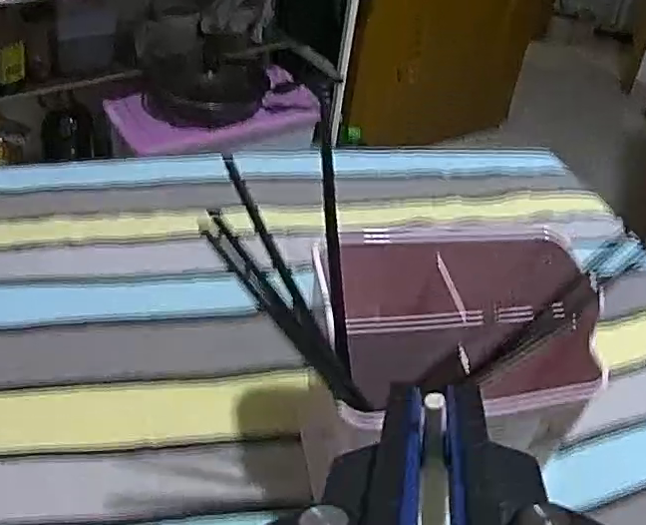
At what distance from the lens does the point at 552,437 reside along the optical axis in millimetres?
319

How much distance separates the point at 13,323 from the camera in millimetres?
415

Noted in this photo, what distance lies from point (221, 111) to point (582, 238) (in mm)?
1043

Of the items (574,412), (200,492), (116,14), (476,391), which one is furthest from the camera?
(116,14)

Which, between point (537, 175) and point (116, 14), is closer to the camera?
point (537, 175)

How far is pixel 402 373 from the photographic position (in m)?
0.316

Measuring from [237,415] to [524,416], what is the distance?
0.604 feet

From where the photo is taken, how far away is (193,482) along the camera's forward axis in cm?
34.6

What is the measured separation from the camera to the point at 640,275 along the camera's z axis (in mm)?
528

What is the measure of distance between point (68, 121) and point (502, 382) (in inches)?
58.26

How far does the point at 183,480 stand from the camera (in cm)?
34.7

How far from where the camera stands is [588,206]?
2.085 ft

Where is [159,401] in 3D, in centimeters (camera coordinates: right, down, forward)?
(-11.0, 9.0, 38.8)

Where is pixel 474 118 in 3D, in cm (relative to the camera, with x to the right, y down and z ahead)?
(55.8, -54.2, 220.9)

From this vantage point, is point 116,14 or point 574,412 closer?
point 574,412

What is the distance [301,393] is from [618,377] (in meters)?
0.243

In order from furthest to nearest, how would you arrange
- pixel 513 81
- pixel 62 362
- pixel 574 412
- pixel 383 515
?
pixel 513 81 > pixel 62 362 > pixel 574 412 > pixel 383 515

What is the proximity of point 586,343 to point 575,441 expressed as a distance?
0.370 feet

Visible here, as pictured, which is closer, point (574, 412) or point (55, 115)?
point (574, 412)

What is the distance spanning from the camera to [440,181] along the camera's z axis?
2.118ft

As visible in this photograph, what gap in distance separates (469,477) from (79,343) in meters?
0.380

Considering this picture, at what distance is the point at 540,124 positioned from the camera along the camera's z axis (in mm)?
2428

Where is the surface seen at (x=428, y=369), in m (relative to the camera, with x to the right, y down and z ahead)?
(0.055, 0.057, 0.318)
